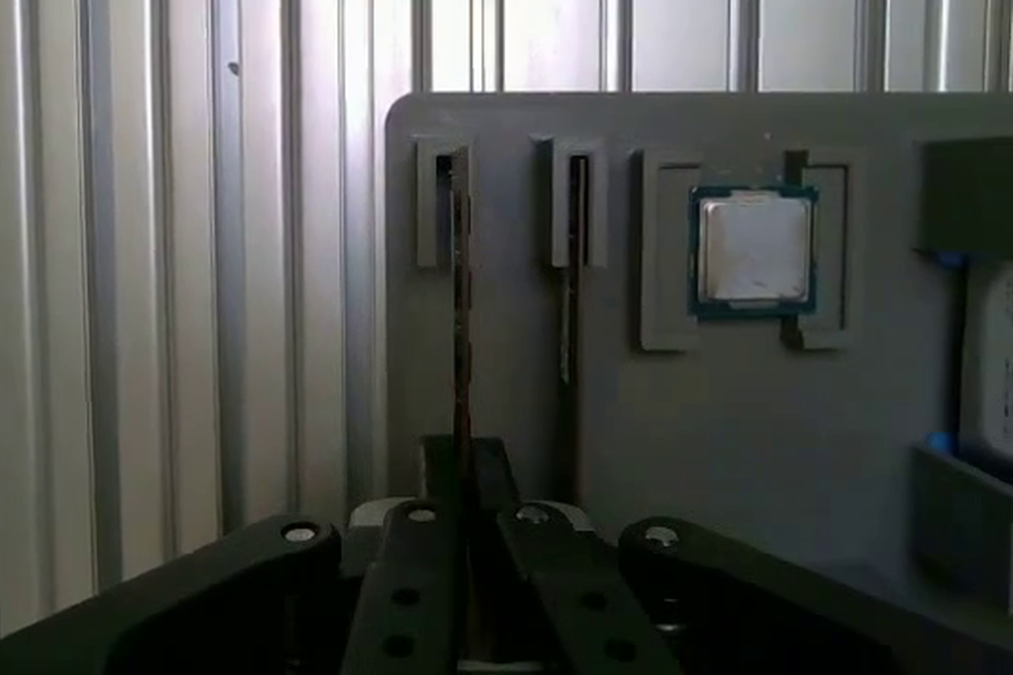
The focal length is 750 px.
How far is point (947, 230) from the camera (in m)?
0.21
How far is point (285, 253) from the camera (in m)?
0.23
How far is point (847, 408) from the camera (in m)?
0.23
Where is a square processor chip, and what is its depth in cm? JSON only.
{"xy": [754, 234], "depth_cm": 21.1}
